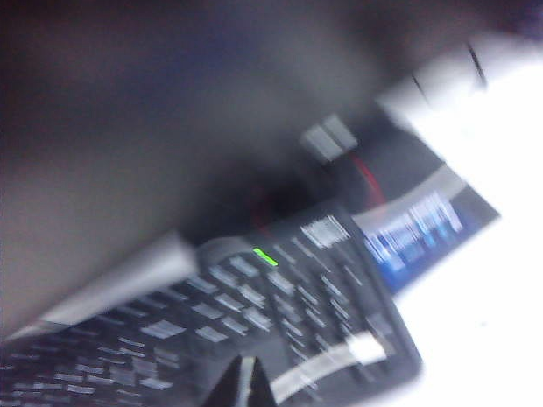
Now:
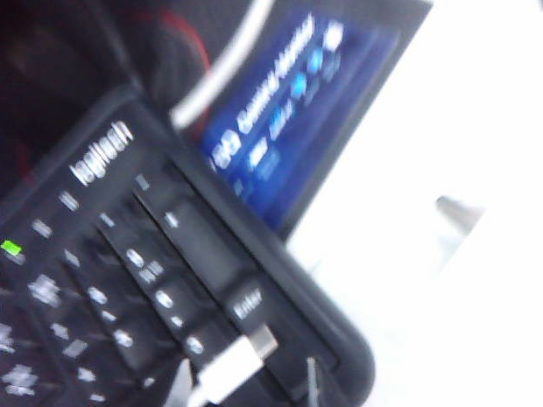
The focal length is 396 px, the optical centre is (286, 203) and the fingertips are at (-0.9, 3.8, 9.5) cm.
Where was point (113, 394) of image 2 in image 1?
[307, 345]
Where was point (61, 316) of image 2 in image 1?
[292, 302]
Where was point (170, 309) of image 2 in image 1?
[347, 319]
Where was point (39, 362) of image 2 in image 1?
[273, 318]
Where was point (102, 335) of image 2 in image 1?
[307, 318]
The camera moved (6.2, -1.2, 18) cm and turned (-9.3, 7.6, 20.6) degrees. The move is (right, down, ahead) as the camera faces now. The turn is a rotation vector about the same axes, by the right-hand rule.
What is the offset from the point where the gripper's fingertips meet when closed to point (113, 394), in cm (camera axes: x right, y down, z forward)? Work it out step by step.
In image 1: (307, 345)
Lens distortion: small
Corrected for the turn = (307, 345) rotated by (9.3, -7.6, -20.6) degrees = (291, 270)
Parallax in x = 291 - 113 = 178 px
Pixels from centre = 291 - 286 = 5 px
Depth = (focal length * move right - pixels from centre * move ahead) / parallax = (396 * 6.2 - 5 * 18) / 178 = (2455.2 - 90) / 178 = 2365.2 / 178 = 13.3 cm
Right of the camera = (x - centre x) * depth / focal length = (113 - 286) * 13.3 / 396 = -5.8 cm
Down from the camera = (y - centre y) * depth / focal length = (394 - 203) * 13.3 / 396 = 6.4 cm
From the fingertips = (right, down, depth) - fingertips = (-5.8, 6.4, 13.3) - (-0.9, 3.8, 9.5) = (-4.9, 2.6, 3.8) cm
Between the fingers? no
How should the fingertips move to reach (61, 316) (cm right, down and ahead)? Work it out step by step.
In image 1: (292, 302)
Lens distortion: small
Corrected for the turn = (292, 302) rotated by (9.3, -7.6, -20.6) degrees = (263, 238)
Parallax in x = 263 - 61 = 202 px
Pixels from centre = 263 - 286 = -23 px
Depth = (focal length * move right - pixels from centre * move ahead) / parallax = (396 * 6.2 - (-23) * 18) / 202 = (2455.2 - (-414)) / 202 = 2869.2 / 202 = 14.2 cm
Right of the camera = (x - centre x) * depth / focal length = (61 - 286) * 14.2 / 396 = -8.1 cm
Down from the camera = (y - centre y) * depth / focal length = (316 - 203) * 14.2 / 396 = 4.1 cm
From the fingertips = (right, down, depth) - fingertips = (-8.1, 4.1, 14.2) - (-0.9, 3.8, 9.5) = (-7.2, 0.3, 4.7) cm
Between the fingers? no
